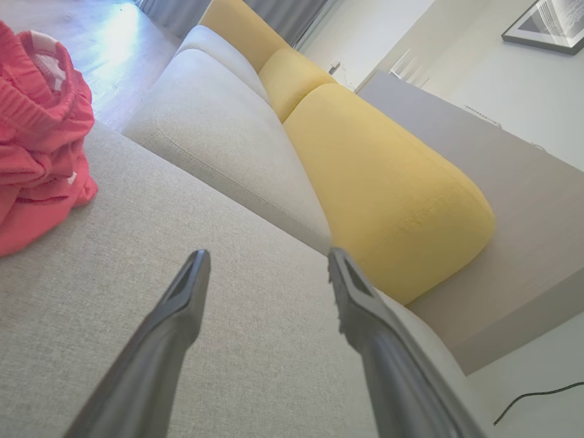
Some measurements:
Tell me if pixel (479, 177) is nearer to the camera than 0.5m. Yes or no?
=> no
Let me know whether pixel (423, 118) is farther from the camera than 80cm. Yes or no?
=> yes
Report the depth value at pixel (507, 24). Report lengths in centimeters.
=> Around 162.8cm.
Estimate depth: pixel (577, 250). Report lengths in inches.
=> The depth is 29.1in.
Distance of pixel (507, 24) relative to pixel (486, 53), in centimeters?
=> roughly 19.2cm
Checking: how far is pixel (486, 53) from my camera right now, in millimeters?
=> Approximately 1633mm.
